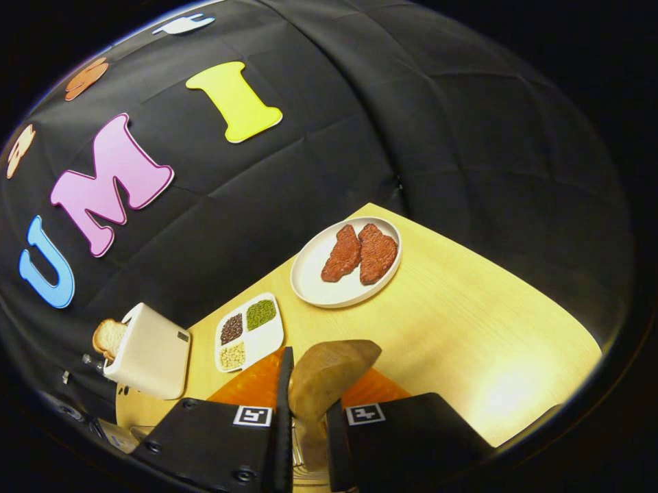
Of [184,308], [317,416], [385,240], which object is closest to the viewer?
[317,416]

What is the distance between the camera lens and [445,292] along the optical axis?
0.238 metres

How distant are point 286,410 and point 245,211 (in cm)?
53.1

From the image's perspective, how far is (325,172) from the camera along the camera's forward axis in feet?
1.932

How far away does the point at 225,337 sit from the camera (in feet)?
1.143

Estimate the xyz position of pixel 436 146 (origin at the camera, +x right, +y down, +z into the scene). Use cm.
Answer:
(33.6, -34.2, 55.0)

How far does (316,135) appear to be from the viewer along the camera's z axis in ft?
1.780

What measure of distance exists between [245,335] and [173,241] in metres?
0.334

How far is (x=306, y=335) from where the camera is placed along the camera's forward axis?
29.0cm

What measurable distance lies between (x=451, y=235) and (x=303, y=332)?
677 mm

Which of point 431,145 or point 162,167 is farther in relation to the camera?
point 431,145

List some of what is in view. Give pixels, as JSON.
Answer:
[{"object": "brown wooden spoon", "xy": [326, 376]}]

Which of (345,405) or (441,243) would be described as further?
(441,243)

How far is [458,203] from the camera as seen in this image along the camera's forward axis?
0.634 metres

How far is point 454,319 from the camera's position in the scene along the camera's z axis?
0.677 feet

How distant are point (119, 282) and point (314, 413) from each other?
0.655 meters

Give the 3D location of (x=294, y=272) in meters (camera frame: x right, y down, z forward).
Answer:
(-0.061, 0.053, 0.386)

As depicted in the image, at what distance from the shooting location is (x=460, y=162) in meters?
0.540
